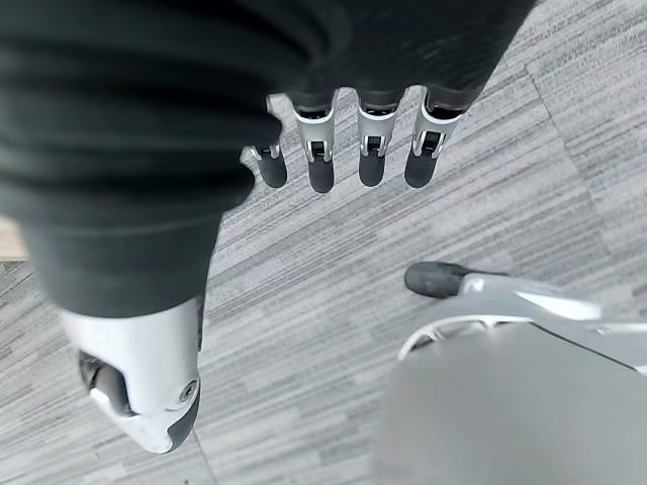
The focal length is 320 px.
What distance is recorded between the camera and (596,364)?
186 mm

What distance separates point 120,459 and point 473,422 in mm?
1015

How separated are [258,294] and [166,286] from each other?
629 mm

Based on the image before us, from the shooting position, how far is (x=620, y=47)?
18.00 inches

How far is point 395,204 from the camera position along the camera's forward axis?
571mm

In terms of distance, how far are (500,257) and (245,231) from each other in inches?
18.84

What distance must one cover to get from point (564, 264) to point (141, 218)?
0.628 metres

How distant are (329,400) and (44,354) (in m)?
0.872

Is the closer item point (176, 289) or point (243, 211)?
point (176, 289)

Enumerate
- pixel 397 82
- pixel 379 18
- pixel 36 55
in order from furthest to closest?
1. pixel 397 82
2. pixel 379 18
3. pixel 36 55

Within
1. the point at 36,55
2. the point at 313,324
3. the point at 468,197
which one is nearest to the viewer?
the point at 36,55

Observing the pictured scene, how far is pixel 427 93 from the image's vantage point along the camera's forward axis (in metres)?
0.118

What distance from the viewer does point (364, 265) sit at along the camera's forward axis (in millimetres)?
602

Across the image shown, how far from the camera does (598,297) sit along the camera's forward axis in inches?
19.69

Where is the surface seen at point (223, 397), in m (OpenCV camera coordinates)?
(-0.194, 0.322, 0.736)

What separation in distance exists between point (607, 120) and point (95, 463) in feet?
4.542

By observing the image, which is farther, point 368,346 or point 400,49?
point 368,346

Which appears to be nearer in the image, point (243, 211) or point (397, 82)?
point (397, 82)

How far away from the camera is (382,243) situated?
1.925 ft

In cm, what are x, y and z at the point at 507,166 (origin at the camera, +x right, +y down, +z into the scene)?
(32.1, -14.7, 51.5)

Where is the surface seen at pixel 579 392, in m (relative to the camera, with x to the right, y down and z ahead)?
(0.148, 0.074, 0.174)

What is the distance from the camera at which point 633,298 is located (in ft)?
1.599

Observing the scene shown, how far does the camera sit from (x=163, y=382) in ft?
0.263
